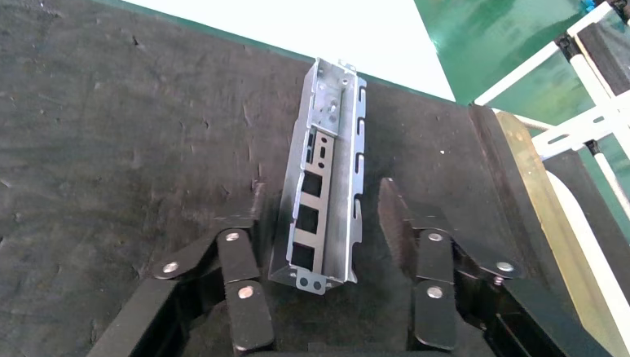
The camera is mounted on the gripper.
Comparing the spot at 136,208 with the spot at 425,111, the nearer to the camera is the spot at 136,208.
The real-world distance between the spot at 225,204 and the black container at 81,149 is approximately 2.3 inches.
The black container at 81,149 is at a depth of 5.3 inches.
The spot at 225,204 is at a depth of 5.9 inches.
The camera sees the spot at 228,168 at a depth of 6.4 inches.
